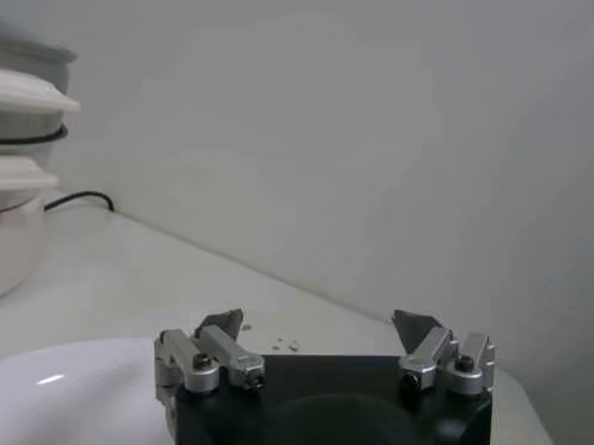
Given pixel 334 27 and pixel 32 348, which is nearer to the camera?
pixel 32 348

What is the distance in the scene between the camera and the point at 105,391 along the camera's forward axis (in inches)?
11.07

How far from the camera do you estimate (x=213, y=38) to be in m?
0.54

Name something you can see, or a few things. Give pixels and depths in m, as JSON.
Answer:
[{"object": "flat white plate", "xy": [55, 388], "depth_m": 0.263}]

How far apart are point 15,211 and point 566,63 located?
1.846ft

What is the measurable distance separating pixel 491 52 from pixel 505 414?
405mm

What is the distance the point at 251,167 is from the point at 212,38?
18.3cm

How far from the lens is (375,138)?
501 millimetres

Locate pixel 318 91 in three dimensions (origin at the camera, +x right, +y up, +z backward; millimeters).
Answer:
(28, 169, -510)

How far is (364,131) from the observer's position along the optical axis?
1.650ft

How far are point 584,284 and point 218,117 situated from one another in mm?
515

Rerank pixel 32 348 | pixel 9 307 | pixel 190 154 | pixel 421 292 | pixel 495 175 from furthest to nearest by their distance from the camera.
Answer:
pixel 190 154 → pixel 421 292 → pixel 495 175 → pixel 9 307 → pixel 32 348

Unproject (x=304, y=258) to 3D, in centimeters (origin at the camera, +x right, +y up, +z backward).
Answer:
(1.0, -5.0, -56.0)

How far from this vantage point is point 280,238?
22.21 inches

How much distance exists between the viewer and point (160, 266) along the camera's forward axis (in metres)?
0.51

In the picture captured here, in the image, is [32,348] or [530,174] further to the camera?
[530,174]

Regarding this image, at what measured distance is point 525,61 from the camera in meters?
0.44

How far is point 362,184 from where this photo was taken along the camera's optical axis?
51.7cm
